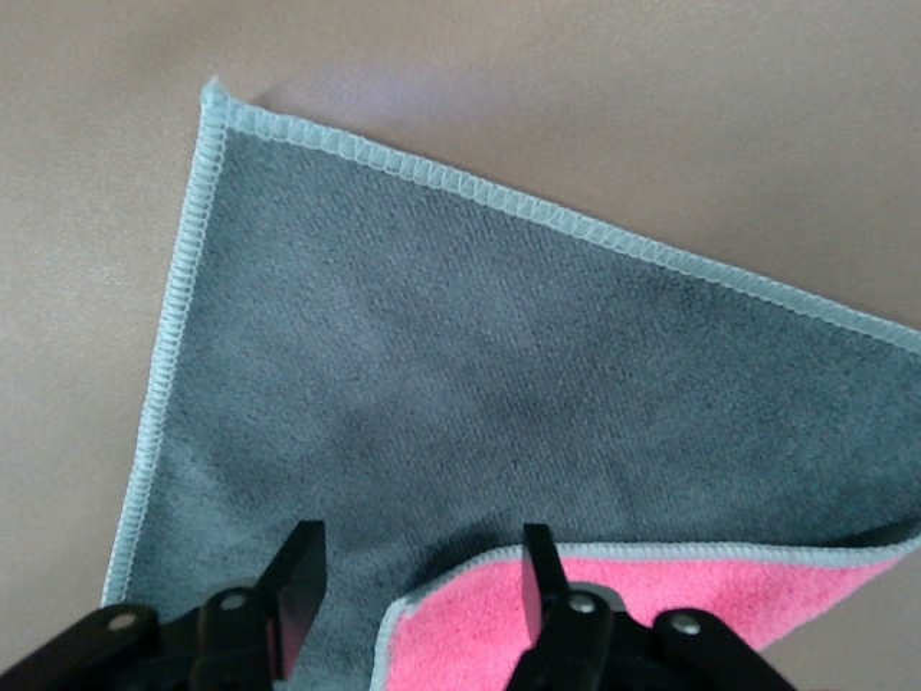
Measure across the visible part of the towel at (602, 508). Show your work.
Actual span ≈ 21.8 cm
Endpoints: (155, 350), (846, 595)
Span in the image = sqrt((846 - 155)^2 + (595 - 350)^2) = 733 px
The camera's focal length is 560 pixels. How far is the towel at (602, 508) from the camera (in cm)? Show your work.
Distance = focal length * actual span / span in the image = 560 * 21.8 / 733 = 16.7 cm
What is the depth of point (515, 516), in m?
0.169
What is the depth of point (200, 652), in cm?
9.7
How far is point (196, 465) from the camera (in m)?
0.156
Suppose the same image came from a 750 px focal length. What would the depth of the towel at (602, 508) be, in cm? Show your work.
Distance = focal length * actual span / span in the image = 750 * 21.8 / 733 = 22.3 cm
